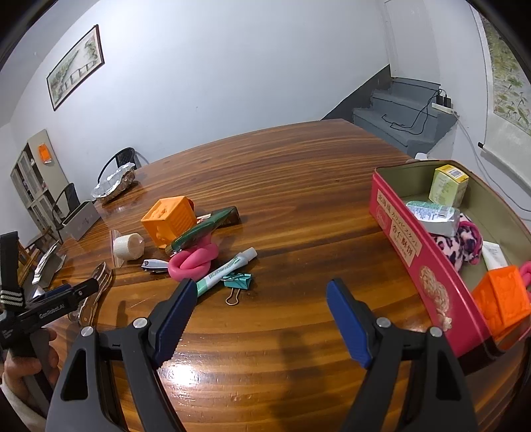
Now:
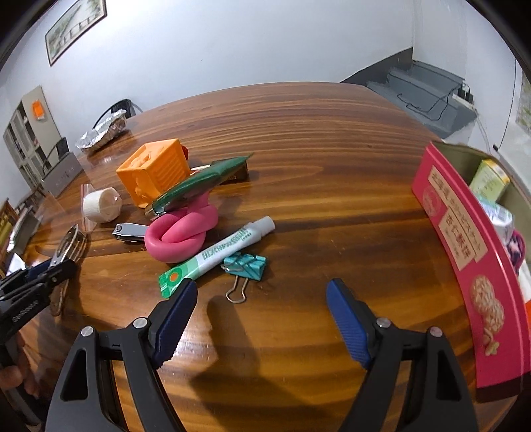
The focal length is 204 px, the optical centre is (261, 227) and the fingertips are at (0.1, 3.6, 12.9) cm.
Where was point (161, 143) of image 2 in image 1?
[173, 199]
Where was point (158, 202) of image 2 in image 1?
[176, 243]
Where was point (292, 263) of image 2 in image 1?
[269, 277]
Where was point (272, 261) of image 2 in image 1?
[255, 276]
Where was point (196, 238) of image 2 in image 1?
[204, 265]
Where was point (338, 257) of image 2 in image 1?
[302, 270]
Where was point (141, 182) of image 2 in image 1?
[161, 229]
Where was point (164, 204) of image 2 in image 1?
[180, 244]
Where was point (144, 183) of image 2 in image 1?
[163, 230]
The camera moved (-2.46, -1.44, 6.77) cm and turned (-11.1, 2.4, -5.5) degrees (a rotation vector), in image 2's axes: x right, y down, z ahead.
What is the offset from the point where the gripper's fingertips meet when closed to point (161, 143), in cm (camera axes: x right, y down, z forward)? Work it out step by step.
In image 1: (173, 199)
Lens distortion: too large to triangulate
Estimated depth ≈ 18.4 cm
Right of the camera ≈ -10.5 cm
Down from the camera ≈ -8.8 cm
From the fingertips = (right, down, depth) − fingertips = (-10.5, -8.8, 18.4) − (0.1, 3.6, 12.9) = (-10.6, -12.4, 5.5) cm
Between the fingers? no
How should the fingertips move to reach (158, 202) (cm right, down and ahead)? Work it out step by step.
In image 1: (176, 243)
Lens distortion: too large to triangulate
Estimated depth ≈ 15.3 cm
Right of the camera ≈ -8.5 cm
Down from the camera ≈ -2.0 cm
From the fingertips = (right, down, depth) − fingertips = (-8.5, -2.0, 15.3) − (0.1, 3.6, 12.9) = (-8.6, -5.6, 2.4) cm
Between the fingers? no
